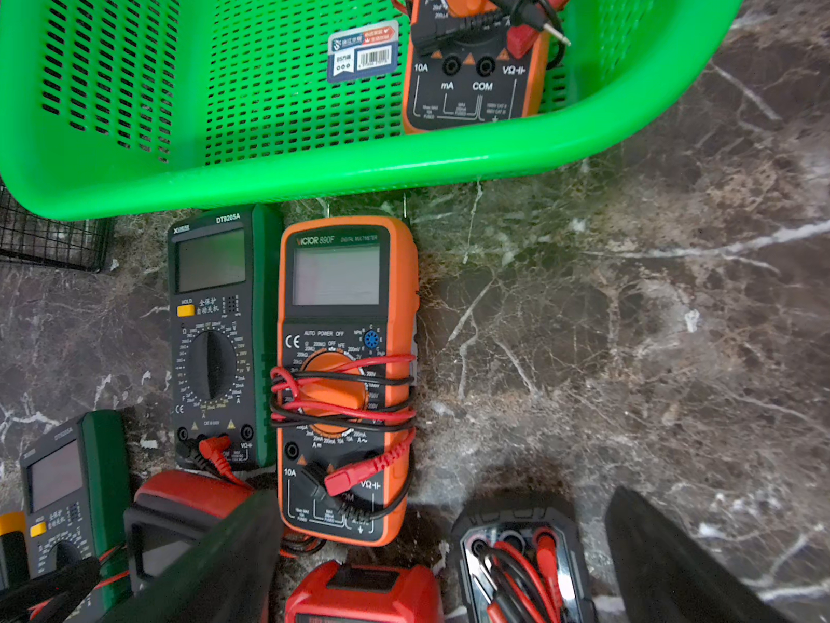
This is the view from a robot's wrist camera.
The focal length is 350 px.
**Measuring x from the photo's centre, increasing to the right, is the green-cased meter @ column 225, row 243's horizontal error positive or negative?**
negative

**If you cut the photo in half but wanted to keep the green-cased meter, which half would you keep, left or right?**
left

